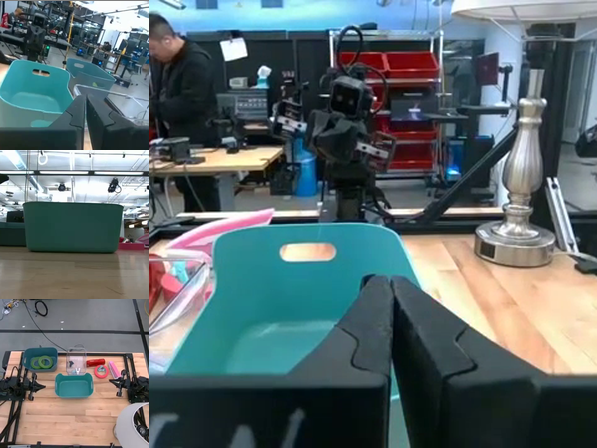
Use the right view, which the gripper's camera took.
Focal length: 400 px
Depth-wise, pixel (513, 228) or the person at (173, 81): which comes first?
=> Pixel (513, 228) is the nearer one.
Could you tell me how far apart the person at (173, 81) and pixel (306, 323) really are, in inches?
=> About 92.8 in apart.
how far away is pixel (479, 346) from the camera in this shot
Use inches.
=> Roughly 2.7 in.
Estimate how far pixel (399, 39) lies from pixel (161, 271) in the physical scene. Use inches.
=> They're about 189.2 in apart.
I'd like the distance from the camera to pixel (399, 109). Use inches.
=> I'd say 191.0 in.
